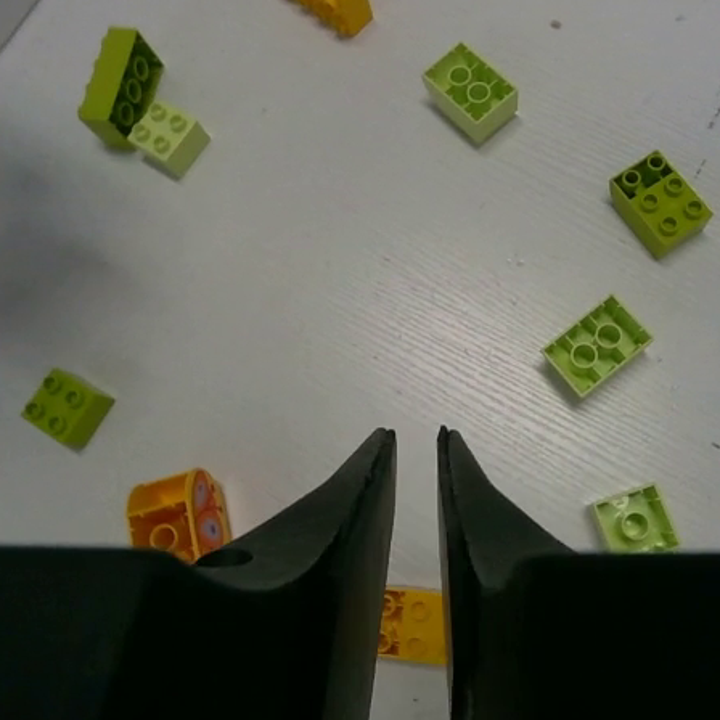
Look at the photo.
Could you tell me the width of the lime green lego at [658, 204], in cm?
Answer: approximately 3.6 cm
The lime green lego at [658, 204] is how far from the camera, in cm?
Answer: approximately 32.5 cm
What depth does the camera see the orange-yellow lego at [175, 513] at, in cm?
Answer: approximately 29.8 cm
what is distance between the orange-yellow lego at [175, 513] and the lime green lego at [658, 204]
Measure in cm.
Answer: approximately 28.5 cm
